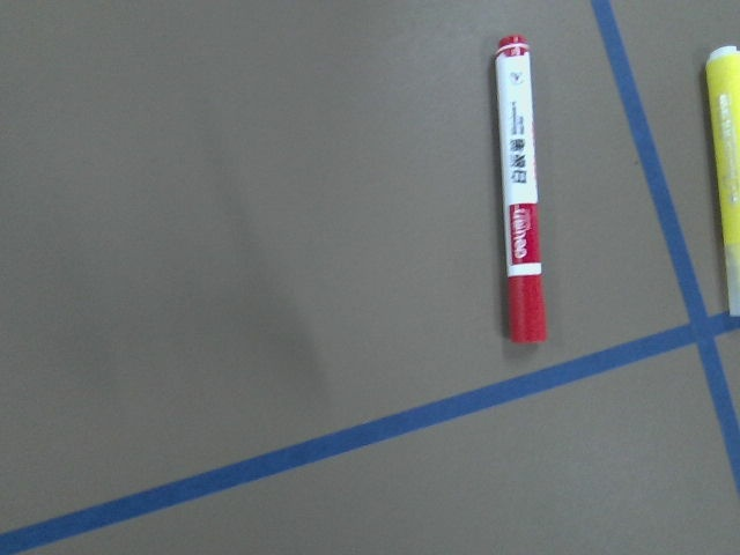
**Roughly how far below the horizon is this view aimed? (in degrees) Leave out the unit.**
85

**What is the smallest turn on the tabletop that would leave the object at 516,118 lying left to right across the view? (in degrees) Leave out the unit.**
87

